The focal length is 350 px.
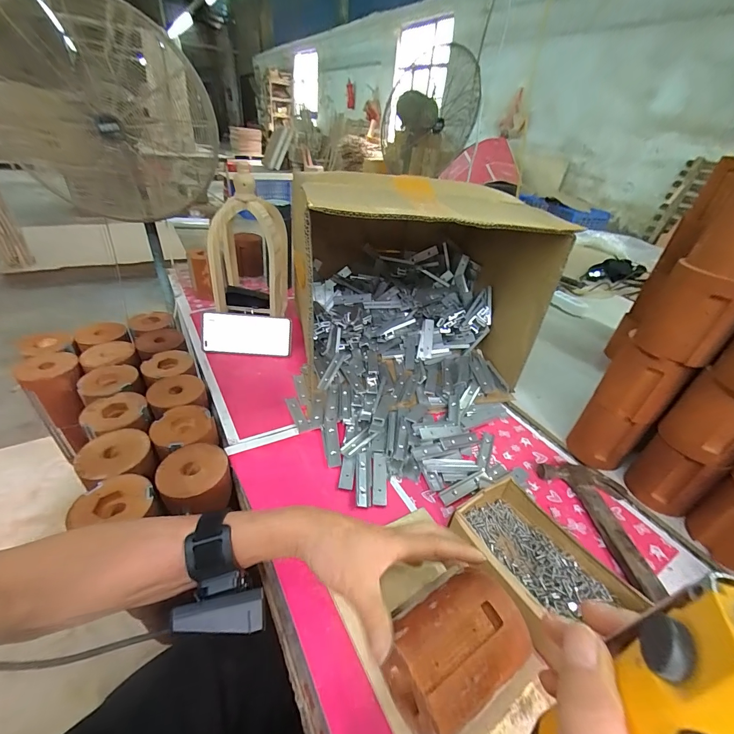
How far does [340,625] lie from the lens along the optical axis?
32.8 centimetres

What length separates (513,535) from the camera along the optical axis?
1.373 ft

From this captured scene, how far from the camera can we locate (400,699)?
0.27 meters

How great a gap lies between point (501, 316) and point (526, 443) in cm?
24.1

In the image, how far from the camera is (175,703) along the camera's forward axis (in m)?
0.36

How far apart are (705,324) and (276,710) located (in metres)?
0.62

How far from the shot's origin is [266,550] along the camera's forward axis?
292 mm

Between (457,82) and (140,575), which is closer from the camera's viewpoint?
(140,575)

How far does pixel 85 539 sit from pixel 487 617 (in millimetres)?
323

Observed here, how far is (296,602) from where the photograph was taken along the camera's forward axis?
34.3 centimetres

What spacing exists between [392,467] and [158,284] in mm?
2535

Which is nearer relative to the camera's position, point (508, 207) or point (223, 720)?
point (223, 720)

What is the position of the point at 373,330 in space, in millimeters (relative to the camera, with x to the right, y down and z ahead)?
(13, -74, 706)

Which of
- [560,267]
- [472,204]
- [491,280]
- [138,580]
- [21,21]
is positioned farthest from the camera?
[21,21]

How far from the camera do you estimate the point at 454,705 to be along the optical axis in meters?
0.23

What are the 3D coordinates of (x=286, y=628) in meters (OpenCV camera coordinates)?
(-0.075, 0.245, 0.326)

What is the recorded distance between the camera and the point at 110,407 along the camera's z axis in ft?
1.62

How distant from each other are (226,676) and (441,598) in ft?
0.99

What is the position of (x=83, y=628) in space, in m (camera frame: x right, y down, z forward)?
(-0.420, 0.387, 0.515)

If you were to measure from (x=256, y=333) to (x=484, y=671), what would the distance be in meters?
0.58

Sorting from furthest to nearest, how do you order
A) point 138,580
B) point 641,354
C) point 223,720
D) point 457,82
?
point 457,82 > point 641,354 > point 223,720 > point 138,580

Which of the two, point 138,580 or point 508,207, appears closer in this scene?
point 138,580

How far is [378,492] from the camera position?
44.8 centimetres
